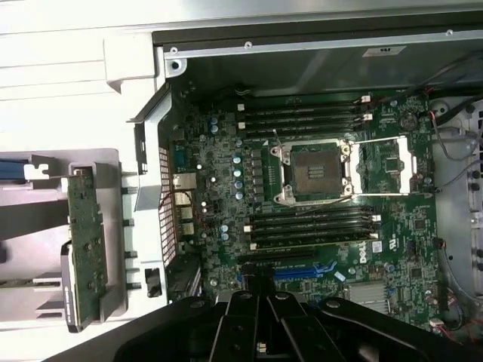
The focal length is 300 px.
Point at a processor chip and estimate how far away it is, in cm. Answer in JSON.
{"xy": [318, 173], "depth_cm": 34.7}
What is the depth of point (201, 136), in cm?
34.5
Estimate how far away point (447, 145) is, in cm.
36.2
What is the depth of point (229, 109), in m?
0.345
